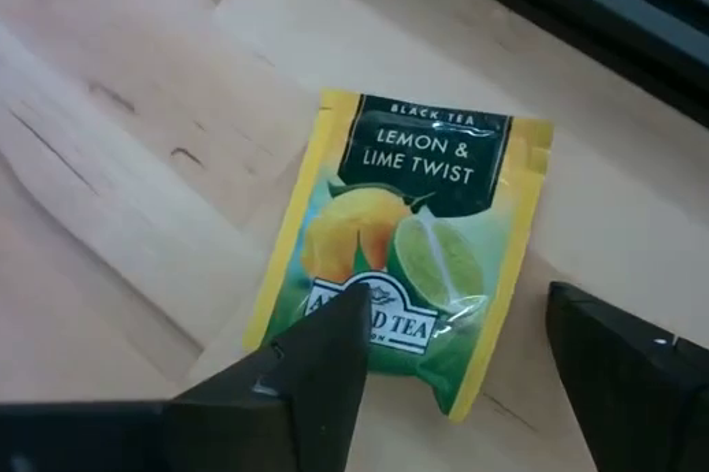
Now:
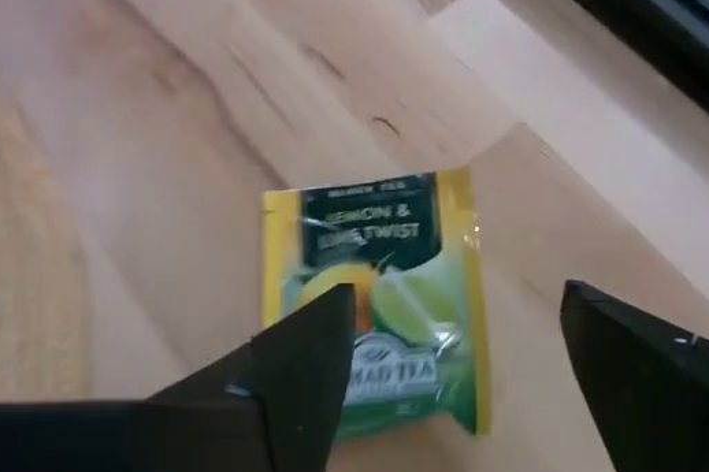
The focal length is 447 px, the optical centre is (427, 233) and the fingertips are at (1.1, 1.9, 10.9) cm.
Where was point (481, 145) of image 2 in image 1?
[289, 153]
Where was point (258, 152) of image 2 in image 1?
[58, 222]
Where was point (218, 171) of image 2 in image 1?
[24, 252]
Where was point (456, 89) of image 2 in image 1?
[255, 91]
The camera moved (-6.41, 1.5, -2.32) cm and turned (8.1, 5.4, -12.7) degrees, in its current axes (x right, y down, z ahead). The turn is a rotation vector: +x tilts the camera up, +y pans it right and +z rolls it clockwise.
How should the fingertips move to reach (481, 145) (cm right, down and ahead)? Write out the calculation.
Match in image 1: (289, 153)
Lens distortion: small
With the camera's turn undone = (289, 153) rotated by (-8.1, -5.4, 12.7) degrees = (259, 182)
Shift in x = 259 - 481 = -222 px
Pixels from centre = 259 - 427 = -168 px
Depth = (focal length * move right - pixels from centre * move ahead) / shift = (447 * (-6.41) - (-168) * (-2.32)) / (-222) = (-2865.27 - 389.76) / (-222) = -3255.03 / (-222) = 14.7 cm
Right of the camera = (x - centre x) * depth / focal length = (481 - 427) * 14.7 / 447 = 1.8 cm
Down from the camera = (y - centre y) * depth / focal length = (145 - 233) * 14.7 / 447 = -2.9 cm
From the fingertips = (right, down, depth) - fingertips = (1.8, -2.9, 14.7) - (1.1, 1.9, 10.9) = (0.7, -4.8, 3.8) cm
If I closed now, would that point be between the fingertips? no
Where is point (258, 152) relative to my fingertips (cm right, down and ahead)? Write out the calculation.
Match in image 1: (58, 222)
Lens distortion: small
With the camera's turn undone = (58, 222) rotated by (-8.1, -5.4, 12.7) degrees = (-10, 194)
Shift in x = -10 - 258 = -268 px
Pixels from centre = -10 - 427 = -437 px
Depth = (focal length * move right - pixels from centre * move ahead) / shift = (447 * (-6.41) - (-437) * (-2.32)) / (-268) = (-2865.27 - 1013.84) / (-268) = -3879.11 / (-268) = 14.5 cm
Right of the camera = (x - centre x) * depth / focal length = (258 - 427) * 14.5 / 447 = -5.5 cm
Down from the camera = (y - centre y) * depth / focal length = (152 - 233) * 14.5 / 447 = -2.6 cm
From the fingertips = (right, down, depth) - fingertips = (-5.5, -2.6, 14.5) - (1.1, 1.9, 10.9) = (-6.6, -4.5, 3.6) cm
If I closed now, would that point be between the fingertips? no
